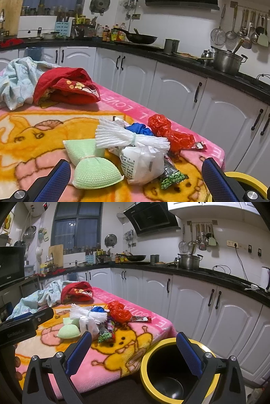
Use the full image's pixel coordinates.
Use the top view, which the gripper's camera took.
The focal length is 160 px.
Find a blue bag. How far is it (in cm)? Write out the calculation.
Location: (139, 128)
Edges: (126, 126), (151, 130)
Span in pixels = sqrt((151 - 126)^2 + (130 - 126)^2) = 25 px
Actual span ≈ 5.6 cm
Distance = focal length * actual span / span in pixels = 160 * 5.6 / 25 = 35.8 cm
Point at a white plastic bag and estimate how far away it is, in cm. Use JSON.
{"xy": [142, 166], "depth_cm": 24.4}
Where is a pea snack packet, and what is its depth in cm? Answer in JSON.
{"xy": [171, 176], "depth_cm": 26.4}
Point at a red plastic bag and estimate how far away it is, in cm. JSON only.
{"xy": [171, 132], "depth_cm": 35.0}
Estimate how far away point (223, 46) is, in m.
1.14
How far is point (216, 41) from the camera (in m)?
1.17
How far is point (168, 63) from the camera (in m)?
1.01
